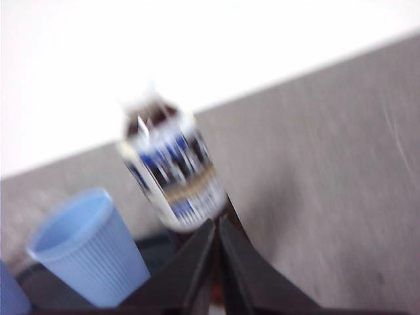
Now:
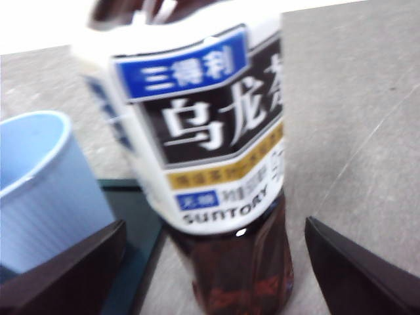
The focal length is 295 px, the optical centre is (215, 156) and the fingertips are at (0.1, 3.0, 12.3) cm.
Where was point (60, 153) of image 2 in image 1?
[111, 215]
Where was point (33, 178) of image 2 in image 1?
[102, 230]
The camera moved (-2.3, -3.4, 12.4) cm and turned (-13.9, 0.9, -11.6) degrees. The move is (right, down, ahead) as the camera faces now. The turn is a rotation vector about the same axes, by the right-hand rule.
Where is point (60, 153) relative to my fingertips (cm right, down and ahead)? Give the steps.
In image 1: (111, 215)
Lens distortion: small
Without the rotation = (111, 215) rotated by (13.9, -0.9, 11.6) degrees = (104, 121)
Parallax in x = 104 - 60 = 44 px
Pixels from centre = 104 - 215 = -111 px
Depth = (focal length * move right - pixels from centre * move ahead) / parallax = (295 * (-2.3) - (-111) * 12.4) / 44 = (-678.5 - (-1376.4)) / 44 = 697.9 / 44 = 15.9 cm
Right of the camera = (x - centre x) * depth / focal length = (60 - 215) * 15.9 / 295 = -8.4 cm
Down from the camera = (y - centre y) * depth / focal length = (153 - 156) * 15.9 / 295 = -0.2 cm
From the fingertips = (right, down, depth) - fingertips = (-8.4, -0.2, 15.9) - (0.1, 3.0, 12.3) = (-8.5, -3.2, 3.6) cm
Between the fingers? no
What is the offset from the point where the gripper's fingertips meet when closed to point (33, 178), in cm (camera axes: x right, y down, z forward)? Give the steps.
In image 1: (102, 230)
Lens distortion: small
Without the rotation = (102, 230) rotated by (13.9, -0.9, 11.6) degrees = (94, 134)
Parallax in x = 94 - 33 = 61 px
Pixels from centre = 94 - 215 = -121 px
Depth = (focal length * move right - pixels from centre * move ahead) / parallax = (295 * (-2.3) - (-121) * 12.4) / 61 = (-678.5 - (-1500.4)) / 61 = 821.9 / 61 = 13.5 cm
Right of the camera = (x - centre x) * depth / focal length = (33 - 215) * 13.5 / 295 = -8.3 cm
Down from the camera = (y - centre y) * depth / focal length = (178 - 156) * 13.5 / 295 = 1.0 cm
From the fingertips = (right, down, depth) - fingertips = (-8.3, 1.0, 13.5) - (0.1, 3.0, 12.3) = (-8.4, -2.0, 1.2) cm
Between the fingers? no
